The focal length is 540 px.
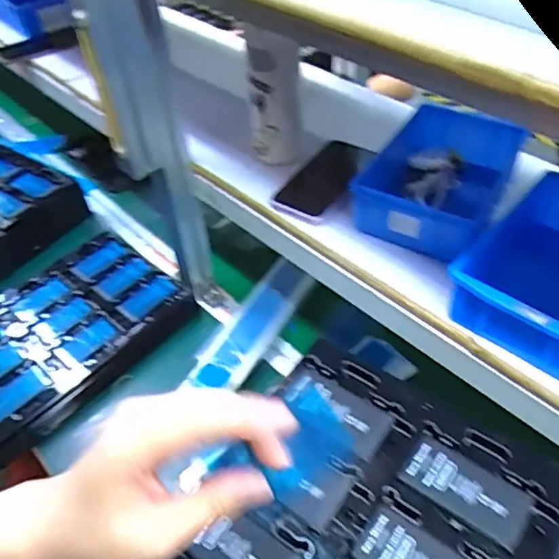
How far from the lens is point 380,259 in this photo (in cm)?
59.2

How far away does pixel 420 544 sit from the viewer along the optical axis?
359 mm

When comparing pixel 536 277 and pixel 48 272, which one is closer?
pixel 536 277

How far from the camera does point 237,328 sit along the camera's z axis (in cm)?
75.4

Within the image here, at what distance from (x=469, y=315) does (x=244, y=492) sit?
0.926ft

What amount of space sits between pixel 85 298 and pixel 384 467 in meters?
0.56

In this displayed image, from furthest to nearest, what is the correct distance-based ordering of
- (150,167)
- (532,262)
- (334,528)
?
(150,167), (532,262), (334,528)

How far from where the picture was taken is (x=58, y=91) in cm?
97.6

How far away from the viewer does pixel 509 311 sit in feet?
1.40

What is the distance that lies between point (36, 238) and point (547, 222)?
81.2 centimetres

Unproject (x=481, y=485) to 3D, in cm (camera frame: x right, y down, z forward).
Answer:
(14.4, 14.7, 38.4)

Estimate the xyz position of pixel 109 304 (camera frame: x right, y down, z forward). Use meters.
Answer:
(-0.247, 0.036, 0.780)

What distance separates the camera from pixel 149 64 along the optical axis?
58.7cm

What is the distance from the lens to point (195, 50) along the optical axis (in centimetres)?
99.9

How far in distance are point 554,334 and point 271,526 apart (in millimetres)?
255

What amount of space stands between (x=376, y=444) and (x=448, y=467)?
5.4 cm

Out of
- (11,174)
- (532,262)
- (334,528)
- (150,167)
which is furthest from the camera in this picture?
(11,174)

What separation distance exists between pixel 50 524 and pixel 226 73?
992 millimetres

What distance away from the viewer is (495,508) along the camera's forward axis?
1.223 ft

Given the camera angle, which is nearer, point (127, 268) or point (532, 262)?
point (532, 262)

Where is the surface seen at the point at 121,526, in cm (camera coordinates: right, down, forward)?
(-7.4, 11.5, 25.1)

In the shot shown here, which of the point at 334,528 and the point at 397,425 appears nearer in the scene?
the point at 334,528

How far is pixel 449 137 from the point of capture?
64.9cm
